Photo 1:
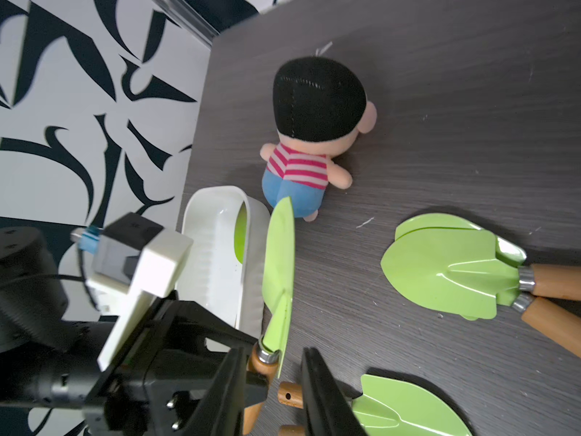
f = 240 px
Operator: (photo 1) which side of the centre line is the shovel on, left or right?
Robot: Right
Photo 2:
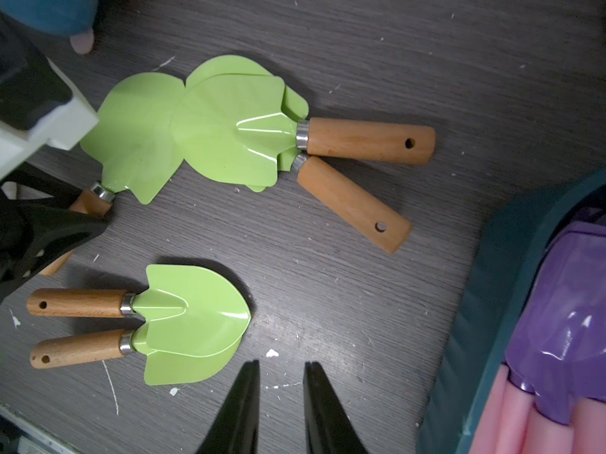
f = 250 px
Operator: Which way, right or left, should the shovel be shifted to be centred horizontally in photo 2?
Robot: Right
